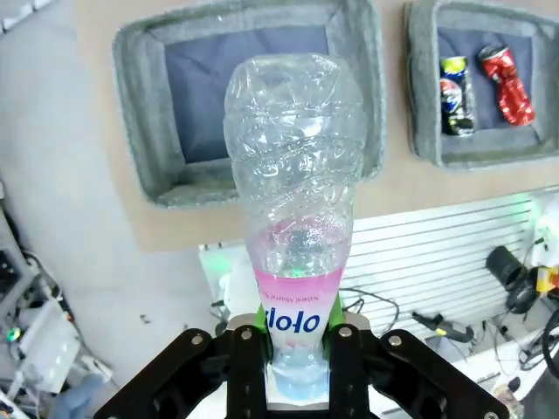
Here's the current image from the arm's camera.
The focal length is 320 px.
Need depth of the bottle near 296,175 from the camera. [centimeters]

Depth: 9.6cm.

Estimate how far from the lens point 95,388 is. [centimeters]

It's roughly 180.6cm from the lens.

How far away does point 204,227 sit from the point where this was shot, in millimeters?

Close to 463mm.

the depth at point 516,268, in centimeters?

The depth is 64.0cm.

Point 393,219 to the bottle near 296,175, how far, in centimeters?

~59.3cm

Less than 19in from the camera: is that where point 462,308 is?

nope

